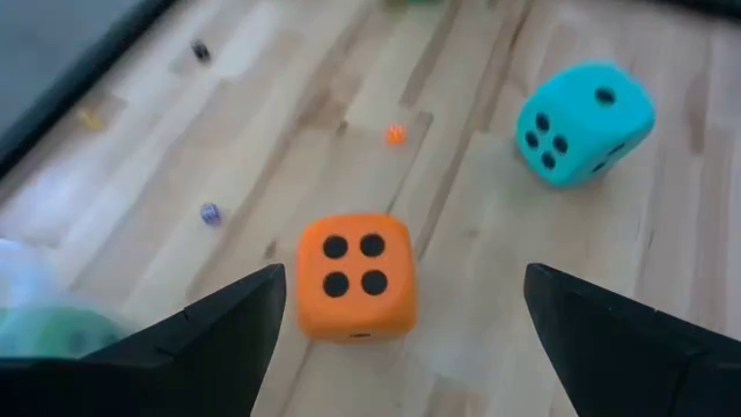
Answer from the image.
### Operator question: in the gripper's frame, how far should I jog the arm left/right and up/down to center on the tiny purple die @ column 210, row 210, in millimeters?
left: 158 / down: 58

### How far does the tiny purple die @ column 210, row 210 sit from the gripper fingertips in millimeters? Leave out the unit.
278

